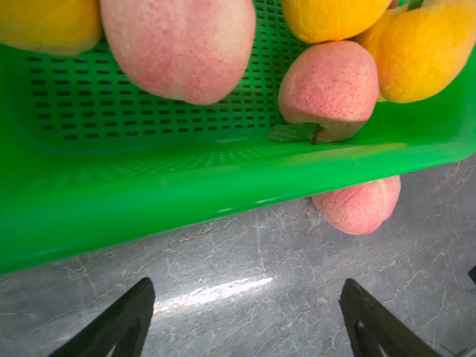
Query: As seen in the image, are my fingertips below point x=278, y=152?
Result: yes
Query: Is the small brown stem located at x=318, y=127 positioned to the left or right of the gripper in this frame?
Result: right
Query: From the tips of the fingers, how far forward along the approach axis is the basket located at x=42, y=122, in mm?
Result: about 60mm
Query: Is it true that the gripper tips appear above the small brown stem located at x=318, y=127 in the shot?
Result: no
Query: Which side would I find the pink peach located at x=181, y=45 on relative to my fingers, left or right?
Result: left
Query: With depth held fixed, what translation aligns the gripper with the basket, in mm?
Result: left: 123mm / up: 61mm
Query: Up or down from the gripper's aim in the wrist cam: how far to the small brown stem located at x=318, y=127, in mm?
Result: up: 49mm
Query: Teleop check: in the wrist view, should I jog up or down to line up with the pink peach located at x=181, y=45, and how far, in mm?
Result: up: 97mm
